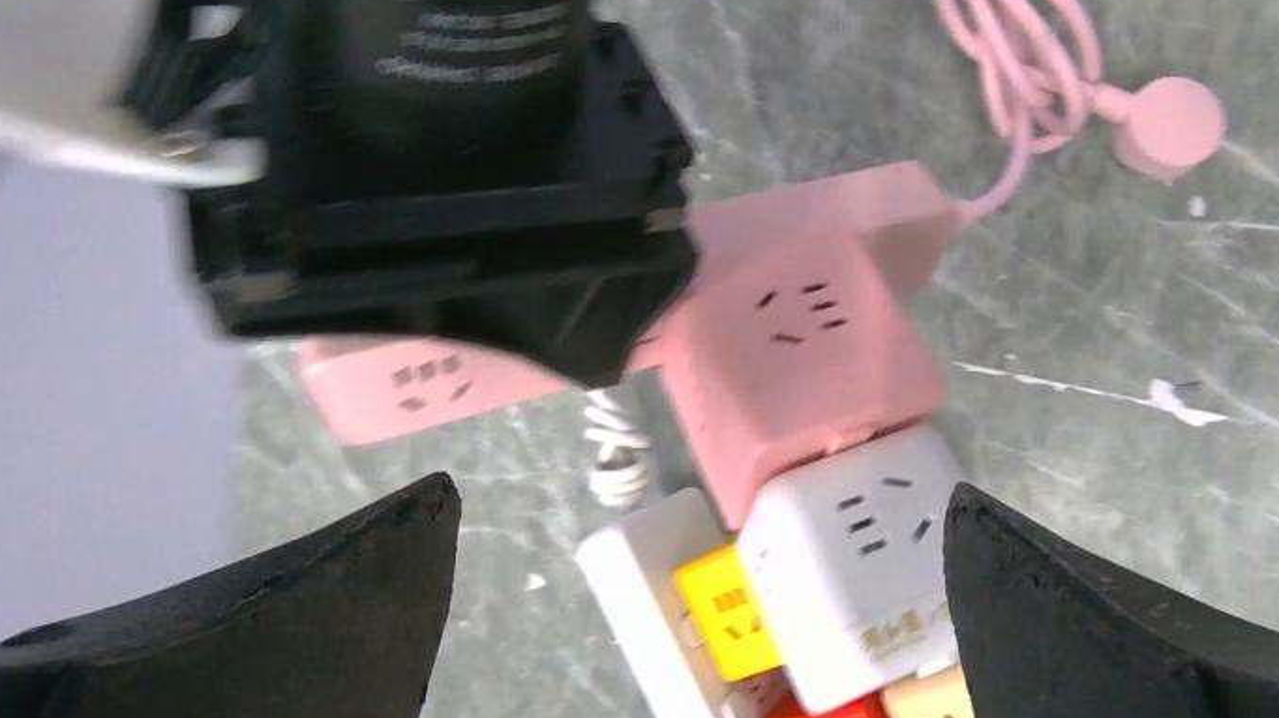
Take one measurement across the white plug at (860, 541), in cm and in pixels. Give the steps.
Actual size ≈ 5.7 cm
Edges: (829, 458), (911, 673)
Apparent size = √((911 − 829)² + (673 − 458)²) = 230 px
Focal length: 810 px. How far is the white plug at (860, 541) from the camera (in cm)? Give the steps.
Depth = focal length × actual size ÷ apparent size = 810 × 5.7 ÷ 230 = 20.1 cm
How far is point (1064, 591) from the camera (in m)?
0.09
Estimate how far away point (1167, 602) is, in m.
0.09
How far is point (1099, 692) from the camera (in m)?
0.09
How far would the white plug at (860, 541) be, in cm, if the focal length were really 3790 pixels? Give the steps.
Depth = focal length × actual size ÷ apparent size = 3790 × 5.7 ÷ 230 = 93.9 cm
